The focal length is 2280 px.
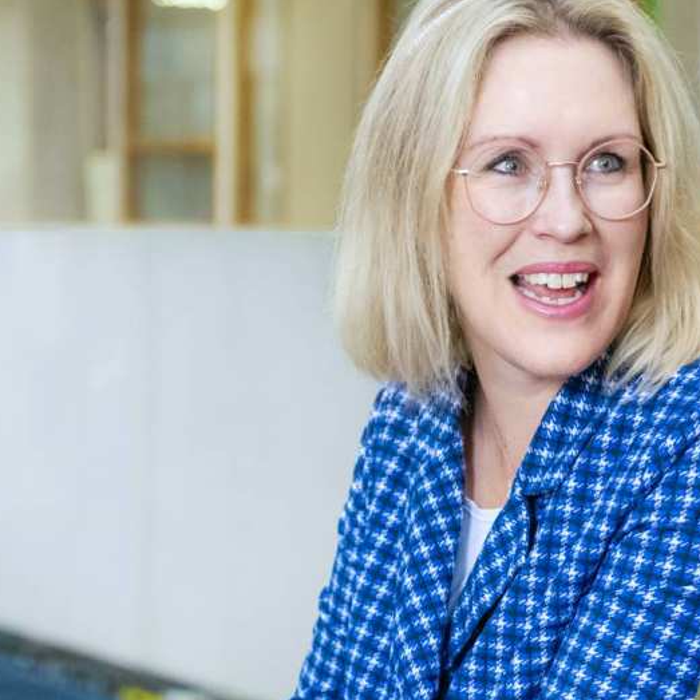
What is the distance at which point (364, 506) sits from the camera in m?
1.90

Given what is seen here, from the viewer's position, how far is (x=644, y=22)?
1.83 m

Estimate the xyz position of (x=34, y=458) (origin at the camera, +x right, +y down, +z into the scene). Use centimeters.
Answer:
(-47, 16, 342)

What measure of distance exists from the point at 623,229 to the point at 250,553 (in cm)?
195

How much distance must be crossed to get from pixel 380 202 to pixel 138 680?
195 cm

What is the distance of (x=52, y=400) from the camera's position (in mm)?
3405

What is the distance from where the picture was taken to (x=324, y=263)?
3.39 meters

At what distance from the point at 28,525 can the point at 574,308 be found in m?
1.86

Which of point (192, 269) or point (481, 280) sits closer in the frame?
point (481, 280)

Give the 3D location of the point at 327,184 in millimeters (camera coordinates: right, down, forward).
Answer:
(-96, -706, 9798)

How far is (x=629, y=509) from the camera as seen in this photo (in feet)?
5.35

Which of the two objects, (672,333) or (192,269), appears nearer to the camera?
(672,333)

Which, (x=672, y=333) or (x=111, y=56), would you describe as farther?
(x=111, y=56)

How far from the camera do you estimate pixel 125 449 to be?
138 inches

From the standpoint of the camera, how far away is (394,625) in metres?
1.80

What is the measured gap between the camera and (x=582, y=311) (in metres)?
1.76

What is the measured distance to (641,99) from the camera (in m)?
1.81

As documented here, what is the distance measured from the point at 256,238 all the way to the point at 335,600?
5.40ft

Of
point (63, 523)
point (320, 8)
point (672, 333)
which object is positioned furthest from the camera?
point (320, 8)

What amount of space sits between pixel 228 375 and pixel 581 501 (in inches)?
74.8

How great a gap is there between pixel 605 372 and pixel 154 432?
1.86 meters

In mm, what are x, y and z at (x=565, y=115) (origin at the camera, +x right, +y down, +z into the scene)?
(167, -181, 1779)

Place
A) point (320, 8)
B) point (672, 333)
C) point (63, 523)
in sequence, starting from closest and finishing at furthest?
point (672, 333) → point (63, 523) → point (320, 8)
